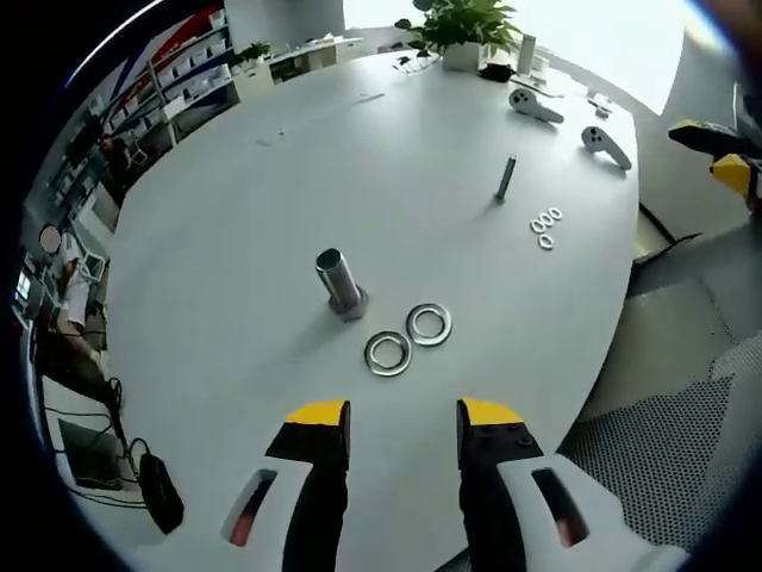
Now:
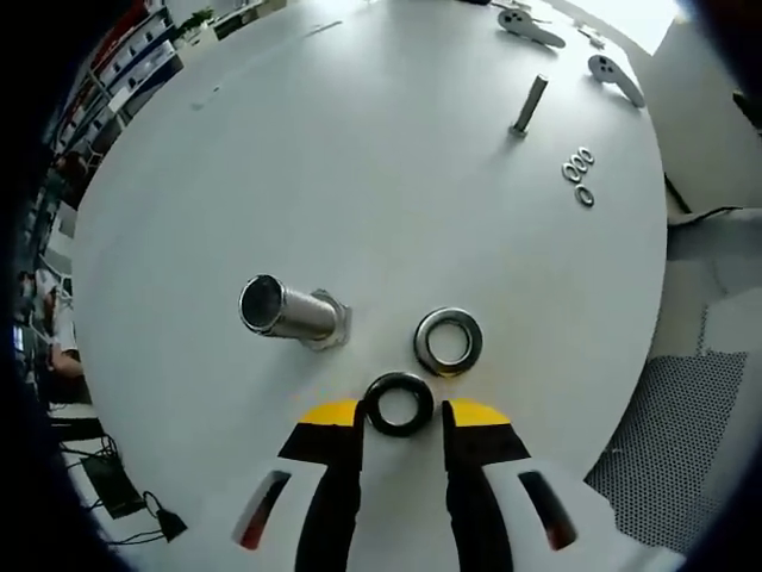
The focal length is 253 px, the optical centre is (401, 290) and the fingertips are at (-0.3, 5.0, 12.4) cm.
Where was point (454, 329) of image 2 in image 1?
[435, 318]
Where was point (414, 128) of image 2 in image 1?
[426, 189]
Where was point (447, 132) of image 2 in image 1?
[447, 195]
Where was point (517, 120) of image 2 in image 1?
[498, 190]
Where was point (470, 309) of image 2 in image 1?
[447, 308]
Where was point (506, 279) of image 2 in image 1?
[474, 293]
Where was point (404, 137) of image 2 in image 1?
[417, 195]
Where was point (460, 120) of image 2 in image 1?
[458, 188]
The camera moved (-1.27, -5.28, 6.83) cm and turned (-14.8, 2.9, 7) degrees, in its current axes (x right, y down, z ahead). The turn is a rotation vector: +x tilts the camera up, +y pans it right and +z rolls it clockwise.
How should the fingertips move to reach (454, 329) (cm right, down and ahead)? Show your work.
Match in image 1: (435, 318)
Lens distortion: small
Without the rotation = (435, 318) rotated by (14.8, -2.9, -7) degrees = (421, 249)
Shift in y = 249 - 329 = -80 px
Pixels from centre = 249 - 290 = -41 px
Depth = (focal length * move down - pixels from centre * move ahead) / shift = (253 * (-5.28) - (-41) * 6.83) / (-80) = (-1335.84 - (-280.03)) / (-80) = -1055.81 / (-80) = 13.2 cm
Right of the camera = (x - centre x) * depth / focal length = (454 - 401) * 13.2 / 253 = 2.8 cm
Down from the camera = (y - centre y) * depth / focal length = (329 - 290) * 13.2 / 253 = 2.0 cm
From the fingertips = (right, down, depth) - fingertips = (2.8, 2.0, 13.2) - (-0.3, 5.0, 12.4) = (3.1, -3.0, 0.8) cm
Between the fingers? no
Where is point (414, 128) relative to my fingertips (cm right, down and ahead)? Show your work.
Match in image 1: (426, 189)
Lens distortion: too large to triangulate
Depth ≈ 16.3 cm
Right of the camera ≈ 1.0 cm
Down from the camera ≈ -12.3 cm
From the fingertips = (right, down, depth) - fingertips = (1.0, -12.3, 16.3) - (-0.3, 5.0, 12.4) = (1.3, -17.3, 3.9) cm
Between the fingers? no
